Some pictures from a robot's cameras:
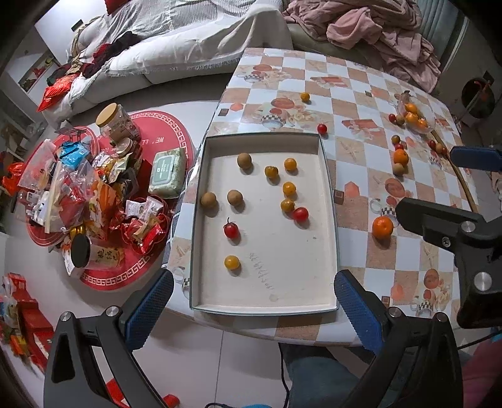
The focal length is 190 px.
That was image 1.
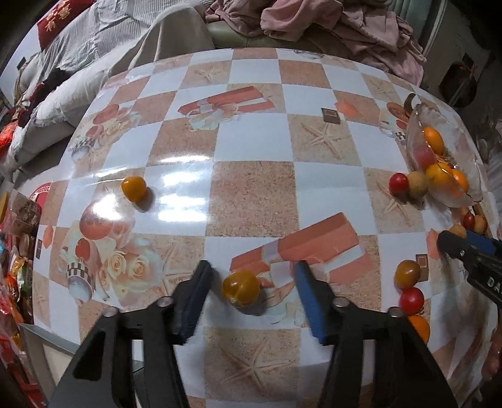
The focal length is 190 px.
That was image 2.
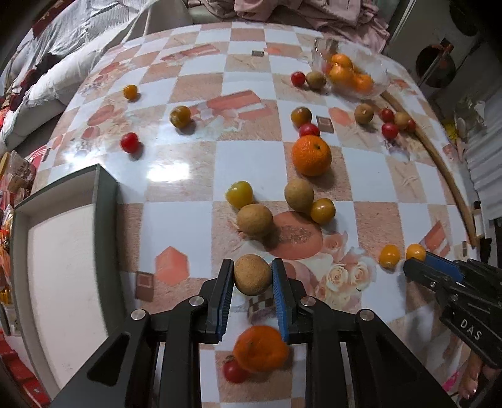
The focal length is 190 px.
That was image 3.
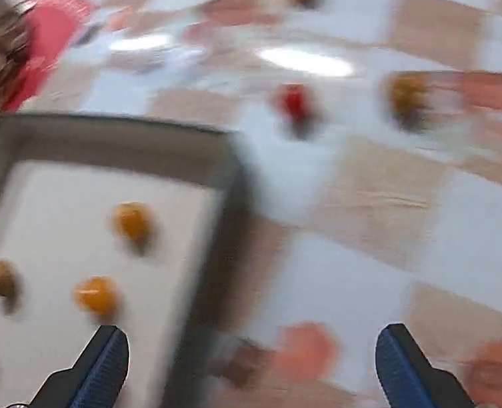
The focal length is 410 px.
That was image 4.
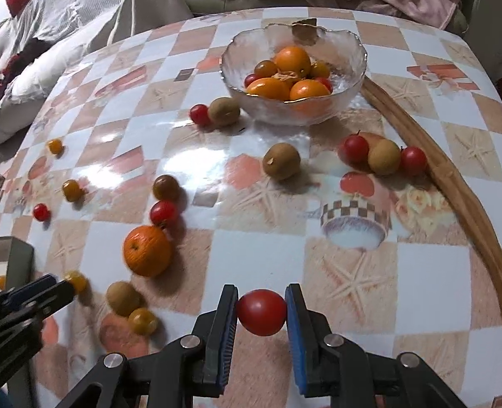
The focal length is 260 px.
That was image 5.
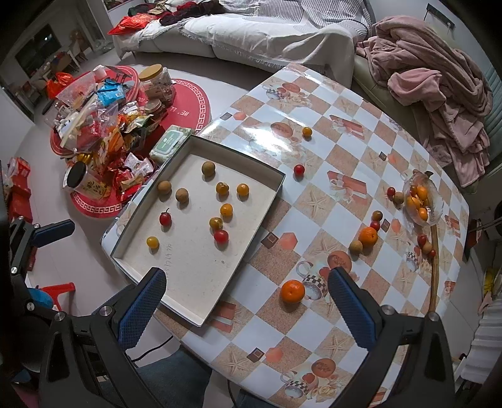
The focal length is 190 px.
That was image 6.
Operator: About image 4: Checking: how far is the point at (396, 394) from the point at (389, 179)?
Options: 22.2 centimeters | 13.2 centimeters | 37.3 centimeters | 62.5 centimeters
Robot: 13.2 centimeters
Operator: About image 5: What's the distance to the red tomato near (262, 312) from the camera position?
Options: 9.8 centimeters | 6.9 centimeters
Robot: 9.8 centimeters
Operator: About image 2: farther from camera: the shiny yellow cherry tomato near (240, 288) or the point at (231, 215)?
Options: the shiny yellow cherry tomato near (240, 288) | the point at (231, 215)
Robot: the point at (231, 215)
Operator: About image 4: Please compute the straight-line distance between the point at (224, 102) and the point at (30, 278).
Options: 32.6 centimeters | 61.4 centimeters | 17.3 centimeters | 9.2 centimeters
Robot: 17.3 centimeters
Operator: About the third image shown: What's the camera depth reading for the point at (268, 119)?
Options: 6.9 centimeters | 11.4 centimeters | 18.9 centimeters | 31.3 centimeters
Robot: 18.9 centimeters
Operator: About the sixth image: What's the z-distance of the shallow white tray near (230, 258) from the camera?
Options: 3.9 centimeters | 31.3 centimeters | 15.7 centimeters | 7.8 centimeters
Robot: 31.3 centimeters
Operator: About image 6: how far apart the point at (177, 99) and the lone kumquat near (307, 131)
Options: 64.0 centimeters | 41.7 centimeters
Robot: 64.0 centimeters
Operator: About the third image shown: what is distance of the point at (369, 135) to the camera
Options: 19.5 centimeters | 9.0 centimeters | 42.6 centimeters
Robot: 19.5 centimeters
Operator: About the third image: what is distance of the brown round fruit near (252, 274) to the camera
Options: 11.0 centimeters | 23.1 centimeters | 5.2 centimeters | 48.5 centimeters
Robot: 11.0 centimeters
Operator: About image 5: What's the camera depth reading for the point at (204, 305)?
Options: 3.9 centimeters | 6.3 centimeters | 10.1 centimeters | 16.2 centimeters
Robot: 16.2 centimeters
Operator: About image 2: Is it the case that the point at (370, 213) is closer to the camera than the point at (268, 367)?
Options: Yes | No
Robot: No
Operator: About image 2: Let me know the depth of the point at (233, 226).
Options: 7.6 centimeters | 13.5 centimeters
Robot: 13.5 centimeters
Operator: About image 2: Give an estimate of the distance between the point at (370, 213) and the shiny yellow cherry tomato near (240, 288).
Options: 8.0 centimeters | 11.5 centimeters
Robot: 11.5 centimeters
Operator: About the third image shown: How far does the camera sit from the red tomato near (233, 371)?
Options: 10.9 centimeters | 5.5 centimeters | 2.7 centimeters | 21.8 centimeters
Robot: 10.9 centimeters
